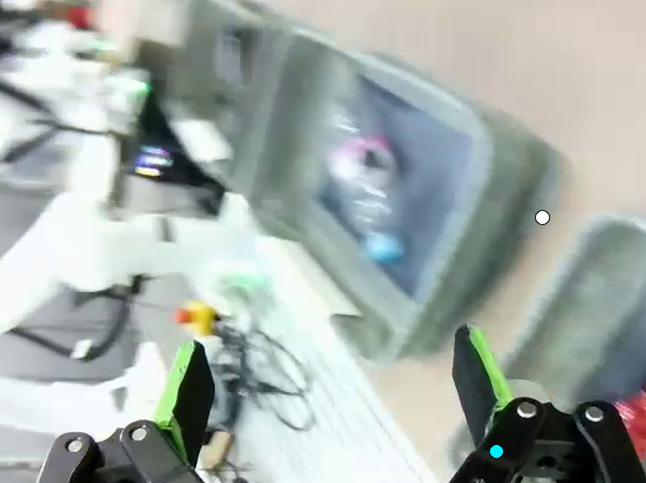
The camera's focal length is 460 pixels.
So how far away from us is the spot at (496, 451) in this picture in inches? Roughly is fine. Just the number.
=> 3
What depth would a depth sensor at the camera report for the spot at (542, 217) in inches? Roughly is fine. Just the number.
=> 14
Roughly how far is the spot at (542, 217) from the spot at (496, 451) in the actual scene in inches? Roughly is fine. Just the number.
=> 12
